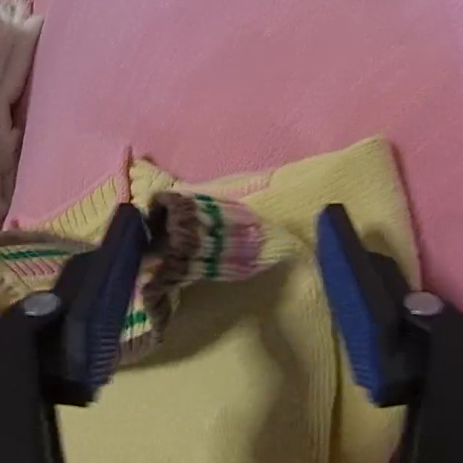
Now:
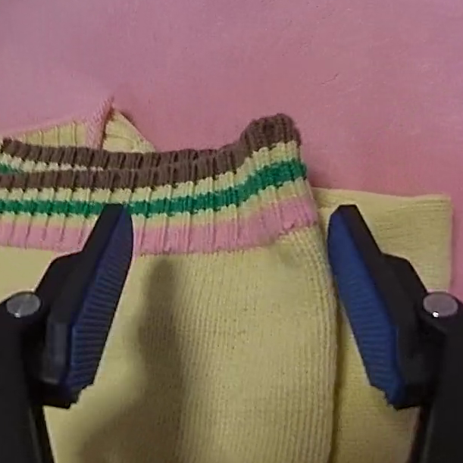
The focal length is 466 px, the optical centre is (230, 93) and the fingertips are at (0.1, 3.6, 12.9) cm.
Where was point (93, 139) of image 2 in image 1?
[124, 186]
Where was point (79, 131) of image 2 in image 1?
[115, 183]
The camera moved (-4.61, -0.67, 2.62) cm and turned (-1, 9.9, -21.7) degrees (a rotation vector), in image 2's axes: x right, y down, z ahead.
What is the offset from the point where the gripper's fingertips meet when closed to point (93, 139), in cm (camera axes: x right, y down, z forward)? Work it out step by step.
Same point in image 1: (124, 186)
Lens distortion: small
With the camera's turn undone = (124, 186) rotated by (1, -9.9, 21.7) degrees = (9, 119)
Disparity in x = 9 - 93 = -84 px
Pixels from centre = 9 - 230 = -221 px
Depth = (focal length * move right - pixels from centre * move ahead) / disparity = (466 * (-4.61) - (-221) * 2.62) / (-84) = (-2148.26 - (-579.02)) / (-84) = -1569.24 / (-84) = 18.7 cm
Right of the camera ≈ -5.7 cm
Down from the camera ≈ 1.9 cm
From the fingertips = (right, down, depth) - fingertips = (-5.7, 1.9, 18.7) - (0.1, 3.6, 12.9) = (-5.8, -1.7, 5.8) cm
Between the fingers? no
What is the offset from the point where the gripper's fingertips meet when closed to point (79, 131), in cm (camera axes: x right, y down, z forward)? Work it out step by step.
Same point in image 1: (115, 183)
Lens distortion: small
With the camera's turn undone = (115, 183) rotated by (1, -9.9, 21.7) degrees = (1, 113)
Disparity in x = 1 - 79 = -78 px
Pixels from centre = 1 - 230 = -229 px
Depth = (focal length * move right - pixels from centre * move ahead) / disparity = (466 * (-4.61) - (-229) * 2.62) / (-78) = (-2148.26 - (-599.98)) / (-78) = -1548.28 / (-78) = 19.8 cm
Right of the camera ≈ -6.7 cm
Down from the camera ≈ 1.7 cm
From the fingertips = (right, down, depth) - fingertips = (-6.7, 1.7, 19.8) - (0.1, 3.6, 12.9) = (-6.8, -1.9, 6.9) cm
Between the fingers? no
